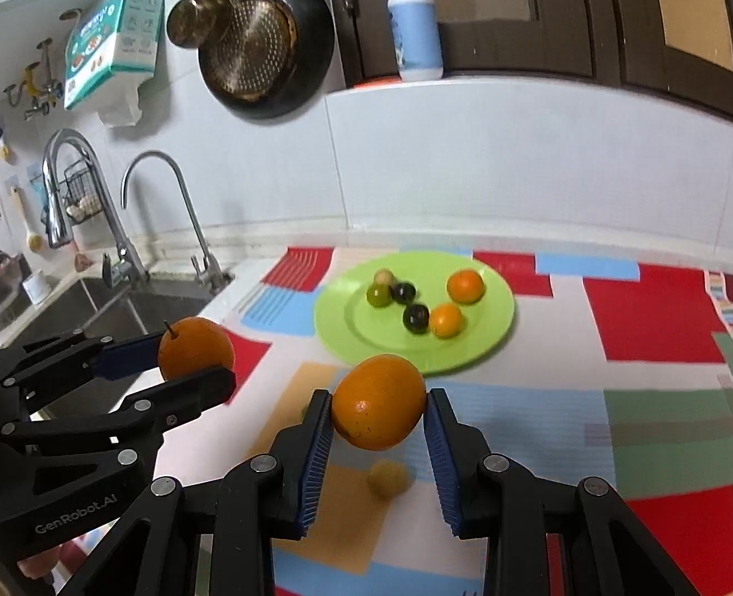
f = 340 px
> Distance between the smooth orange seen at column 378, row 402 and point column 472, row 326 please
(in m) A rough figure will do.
Somewhere around 0.25 meters.
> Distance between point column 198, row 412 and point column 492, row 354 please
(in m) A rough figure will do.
Somewhere around 0.27 meters.
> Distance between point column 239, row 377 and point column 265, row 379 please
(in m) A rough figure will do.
Somewhere around 0.03 meters.
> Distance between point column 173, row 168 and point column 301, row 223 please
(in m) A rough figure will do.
Somewhere around 0.22 meters.
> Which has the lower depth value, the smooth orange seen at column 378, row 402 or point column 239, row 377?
It's the smooth orange seen at column 378, row 402.
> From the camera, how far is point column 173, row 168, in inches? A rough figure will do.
The camera is 17 inches from point column 173, row 168.
